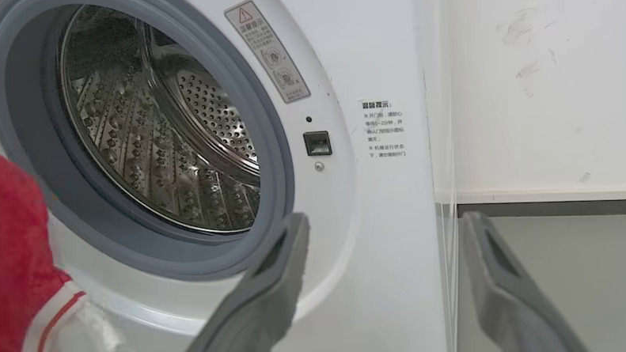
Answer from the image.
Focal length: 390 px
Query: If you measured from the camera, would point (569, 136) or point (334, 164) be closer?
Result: Point (334, 164)
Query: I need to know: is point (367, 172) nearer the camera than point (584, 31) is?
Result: Yes
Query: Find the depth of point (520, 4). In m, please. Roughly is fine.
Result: 0.73m
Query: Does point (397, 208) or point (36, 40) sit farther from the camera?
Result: Point (36, 40)
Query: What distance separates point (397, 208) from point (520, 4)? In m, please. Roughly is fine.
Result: 0.64m
